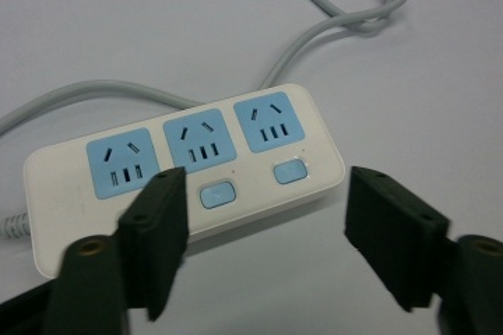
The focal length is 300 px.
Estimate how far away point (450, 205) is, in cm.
20.3
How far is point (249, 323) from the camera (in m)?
0.166
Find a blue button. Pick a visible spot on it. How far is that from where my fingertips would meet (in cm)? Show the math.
Where the fingertips would meet: pixel (269, 187), depth ≈ 11.4 cm
Blue button: pixel (217, 193), depth ≈ 16.0 cm
Forward = object depth - fingertip depth = 16.0 - 11.4 = 4.6 cm
Right of the fingertips ≈ -2.3 cm
Down from the fingertips ≈ 0.6 cm
Total distance = √(forward² + right² + down²) = √(4.6² + (-2.3)² + 0.6²) = 5.2 cm
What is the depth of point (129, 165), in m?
0.161
